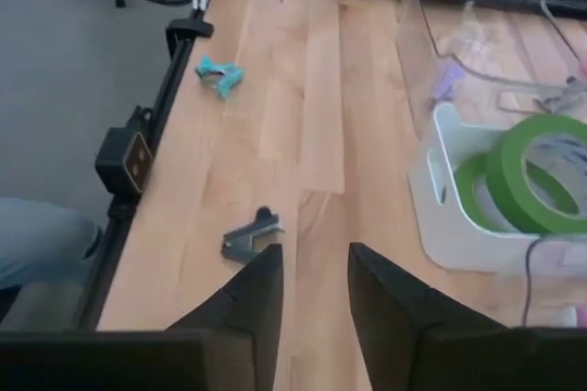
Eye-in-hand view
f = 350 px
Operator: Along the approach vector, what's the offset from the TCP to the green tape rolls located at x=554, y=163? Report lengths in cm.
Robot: 23.7 cm
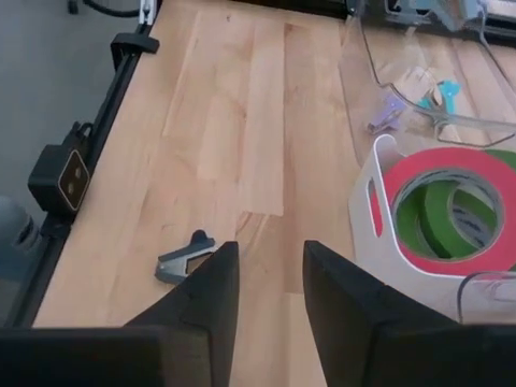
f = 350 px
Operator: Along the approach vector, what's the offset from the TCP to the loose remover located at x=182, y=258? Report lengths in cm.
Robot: 16.3 cm
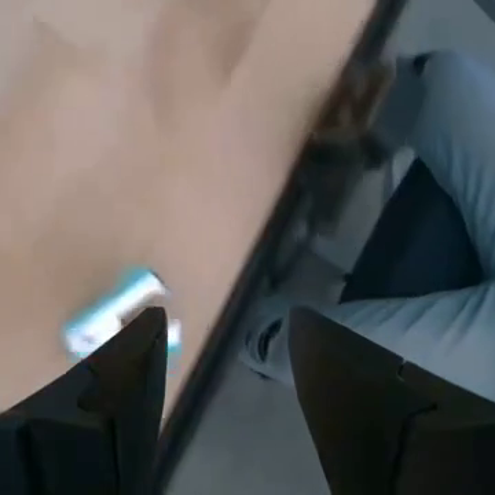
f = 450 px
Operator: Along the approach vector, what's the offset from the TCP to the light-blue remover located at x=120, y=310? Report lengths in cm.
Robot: 11.0 cm
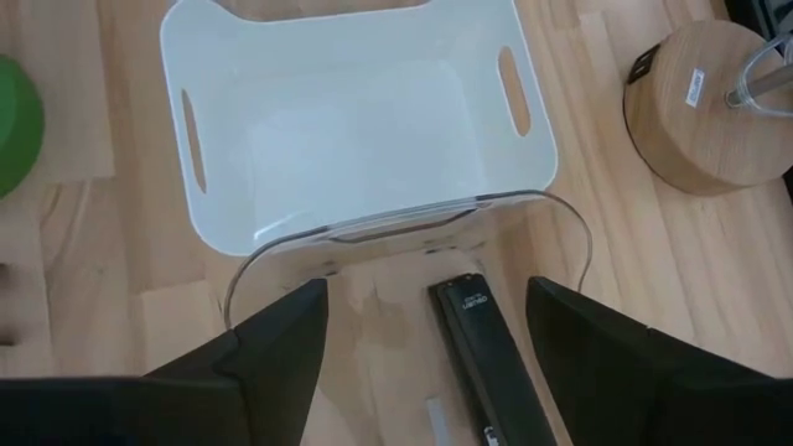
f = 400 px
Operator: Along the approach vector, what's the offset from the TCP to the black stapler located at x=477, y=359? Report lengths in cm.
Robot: 9.8 cm
